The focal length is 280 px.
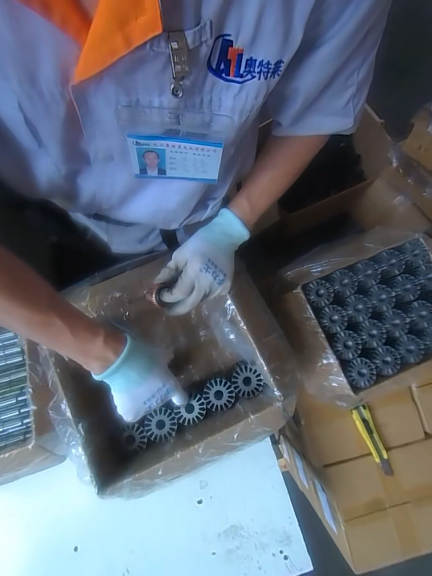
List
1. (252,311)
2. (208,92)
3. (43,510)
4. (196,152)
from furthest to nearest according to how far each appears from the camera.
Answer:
1. (43,510)
2. (252,311)
3. (196,152)
4. (208,92)

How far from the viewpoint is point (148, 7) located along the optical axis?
0.538ft

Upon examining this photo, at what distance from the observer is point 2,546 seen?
19.14 inches

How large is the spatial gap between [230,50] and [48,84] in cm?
13.6

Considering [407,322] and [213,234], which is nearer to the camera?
[213,234]

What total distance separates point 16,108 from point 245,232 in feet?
0.93

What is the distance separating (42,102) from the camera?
0.697ft

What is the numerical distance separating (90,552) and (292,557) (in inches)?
14.11

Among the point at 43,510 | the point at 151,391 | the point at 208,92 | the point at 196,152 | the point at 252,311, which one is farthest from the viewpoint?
the point at 43,510

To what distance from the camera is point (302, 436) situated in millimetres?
675

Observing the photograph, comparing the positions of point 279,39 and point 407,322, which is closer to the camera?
point 279,39

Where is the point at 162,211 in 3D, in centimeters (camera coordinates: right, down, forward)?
(-6.7, -9.7, 35.9)

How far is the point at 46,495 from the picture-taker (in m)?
0.51

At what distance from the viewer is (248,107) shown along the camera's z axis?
0.812ft

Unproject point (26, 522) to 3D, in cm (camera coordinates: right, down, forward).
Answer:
(-33.6, 41.5, 50.0)

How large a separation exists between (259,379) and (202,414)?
0.362 feet

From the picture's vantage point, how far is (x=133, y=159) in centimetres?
27.6

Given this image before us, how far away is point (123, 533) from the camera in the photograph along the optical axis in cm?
51.1

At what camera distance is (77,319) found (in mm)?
326

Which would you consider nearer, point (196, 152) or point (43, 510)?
point (196, 152)

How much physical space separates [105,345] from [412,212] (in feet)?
3.99

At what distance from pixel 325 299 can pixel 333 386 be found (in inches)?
6.49

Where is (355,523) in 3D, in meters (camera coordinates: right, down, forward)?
(0.305, 0.516, 0.620)
